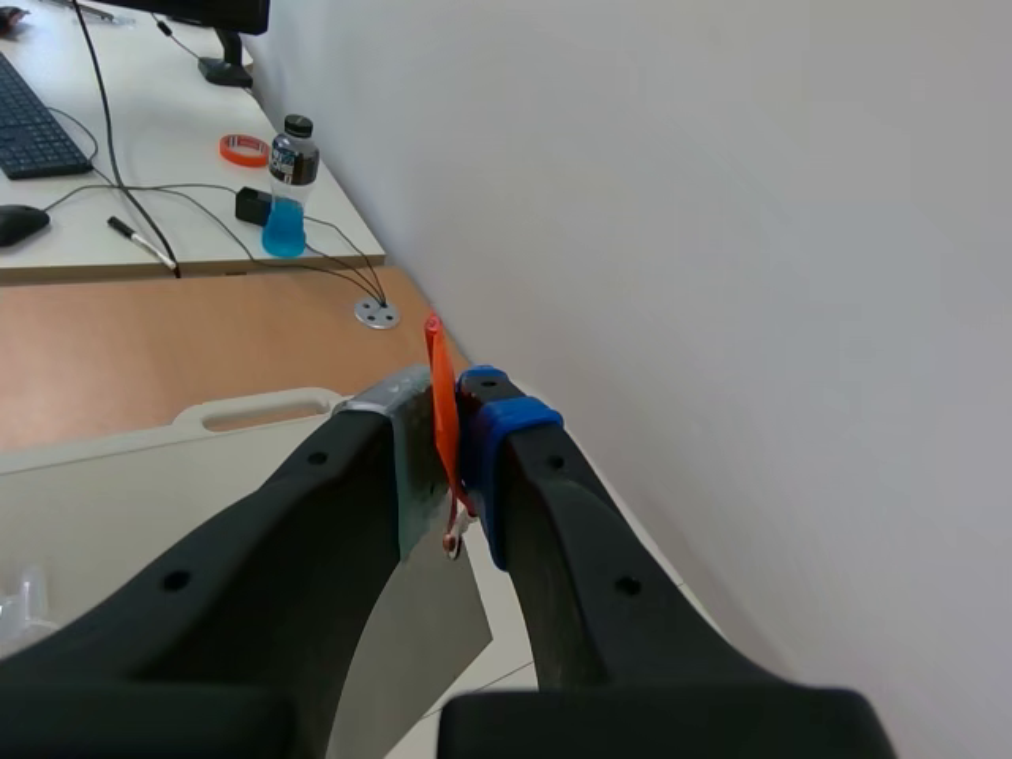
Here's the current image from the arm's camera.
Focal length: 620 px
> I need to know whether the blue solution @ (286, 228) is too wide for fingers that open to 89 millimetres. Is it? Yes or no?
No.
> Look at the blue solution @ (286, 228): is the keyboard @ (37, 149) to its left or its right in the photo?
left
